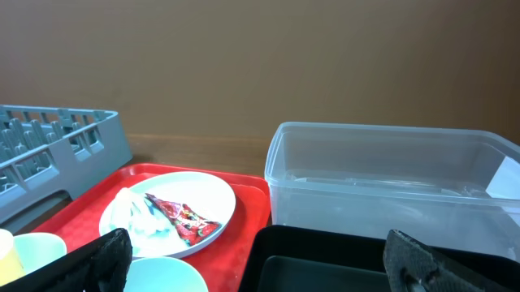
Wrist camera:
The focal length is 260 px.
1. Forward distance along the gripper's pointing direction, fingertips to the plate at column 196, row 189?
0.294 meters from the fingertips.
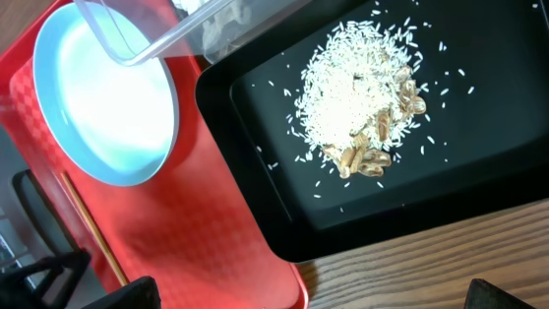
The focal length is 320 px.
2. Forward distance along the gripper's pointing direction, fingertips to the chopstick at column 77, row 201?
0.292 meters from the fingertips.
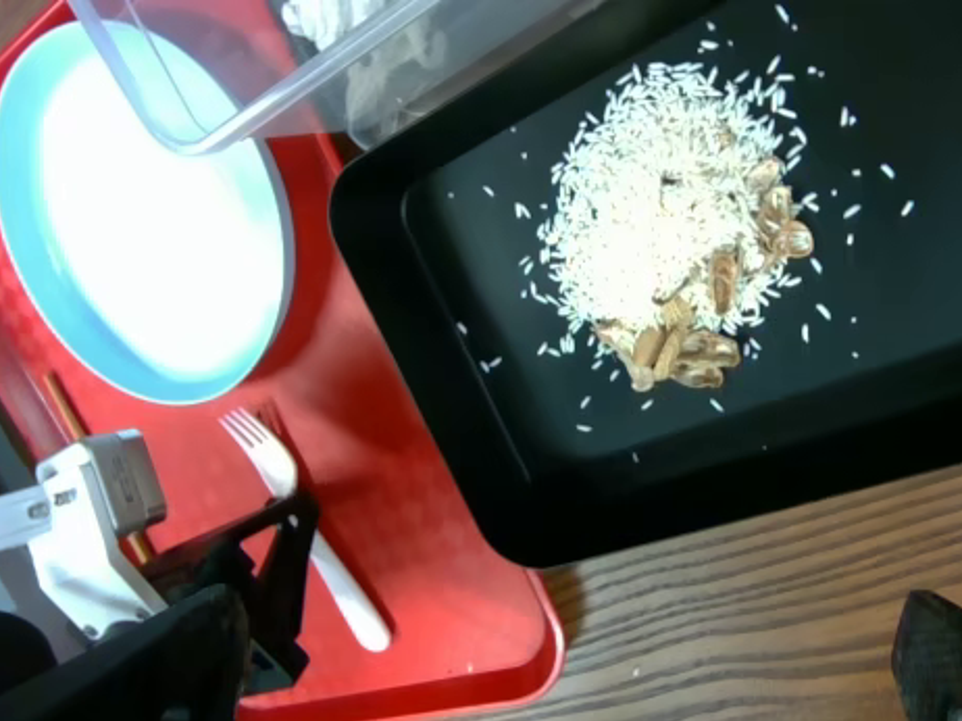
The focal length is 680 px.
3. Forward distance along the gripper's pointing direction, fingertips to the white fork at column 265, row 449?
0.247 meters from the fingertips.
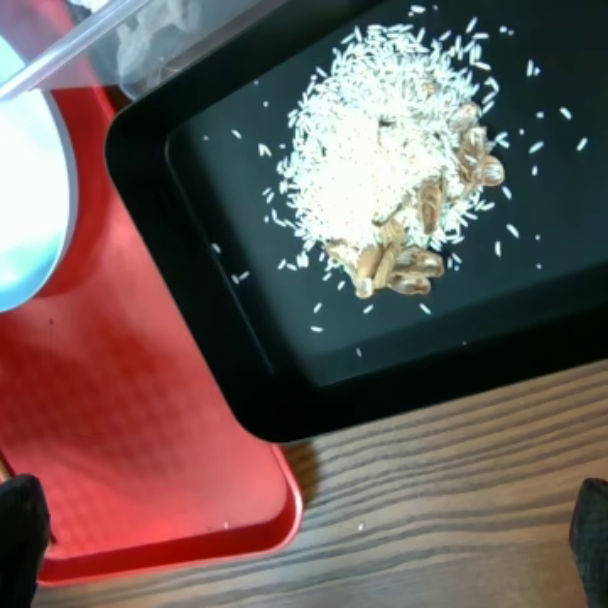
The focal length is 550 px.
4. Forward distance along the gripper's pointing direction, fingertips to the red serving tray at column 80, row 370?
0.246 meters from the fingertips.
